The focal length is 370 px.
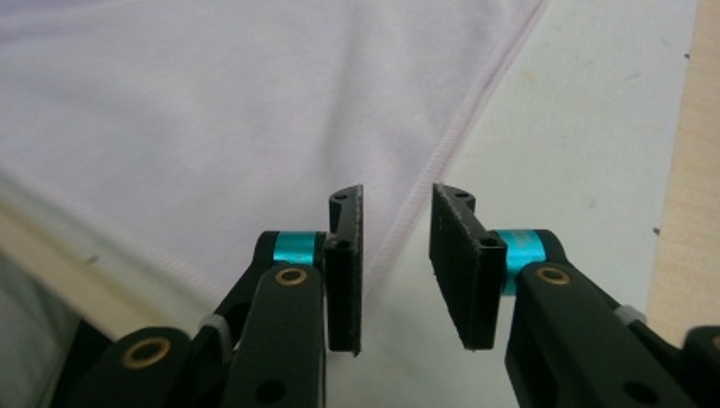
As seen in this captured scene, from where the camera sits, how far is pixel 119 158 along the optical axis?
0.615 feet

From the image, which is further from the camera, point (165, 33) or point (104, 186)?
point (165, 33)

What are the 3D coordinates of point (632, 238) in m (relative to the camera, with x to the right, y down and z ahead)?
(0.107, 0.014, 0.144)

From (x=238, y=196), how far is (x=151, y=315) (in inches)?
2.33

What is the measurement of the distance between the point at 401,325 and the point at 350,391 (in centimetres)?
2.8

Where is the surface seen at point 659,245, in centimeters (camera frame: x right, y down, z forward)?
(11.9, 1.7, 14.5)

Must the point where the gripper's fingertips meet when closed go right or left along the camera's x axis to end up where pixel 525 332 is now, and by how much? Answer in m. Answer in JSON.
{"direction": "right", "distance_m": 0.021}

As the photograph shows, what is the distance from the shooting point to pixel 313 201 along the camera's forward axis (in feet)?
0.538

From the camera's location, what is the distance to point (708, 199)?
15.6 centimetres

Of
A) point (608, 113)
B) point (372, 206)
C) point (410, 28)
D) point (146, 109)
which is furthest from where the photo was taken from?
point (410, 28)

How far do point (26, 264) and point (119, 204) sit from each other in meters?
0.042

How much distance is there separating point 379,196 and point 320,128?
5.3cm

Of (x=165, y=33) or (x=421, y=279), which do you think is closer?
(x=421, y=279)

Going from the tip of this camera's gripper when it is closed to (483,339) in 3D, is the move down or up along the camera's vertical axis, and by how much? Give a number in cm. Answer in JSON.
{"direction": "down", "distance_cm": 2.1}

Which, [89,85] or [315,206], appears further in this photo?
[89,85]

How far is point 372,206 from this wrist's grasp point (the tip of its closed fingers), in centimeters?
4.8

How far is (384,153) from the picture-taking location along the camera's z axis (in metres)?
0.177

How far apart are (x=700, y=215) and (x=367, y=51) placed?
18.2cm

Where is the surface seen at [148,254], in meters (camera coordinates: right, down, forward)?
(-0.089, 0.021, 0.154)

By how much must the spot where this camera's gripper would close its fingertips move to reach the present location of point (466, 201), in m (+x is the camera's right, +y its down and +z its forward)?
(0.018, -0.007, -0.019)

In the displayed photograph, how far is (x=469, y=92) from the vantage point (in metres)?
0.197

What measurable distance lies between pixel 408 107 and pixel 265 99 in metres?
0.079

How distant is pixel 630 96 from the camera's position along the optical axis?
0.618 feet

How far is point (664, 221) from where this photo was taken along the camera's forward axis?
15.0 cm

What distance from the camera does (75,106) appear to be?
215mm

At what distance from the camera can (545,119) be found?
0.183 meters

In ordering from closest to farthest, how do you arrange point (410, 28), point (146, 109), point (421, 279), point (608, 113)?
point (421, 279) → point (608, 113) → point (146, 109) → point (410, 28)
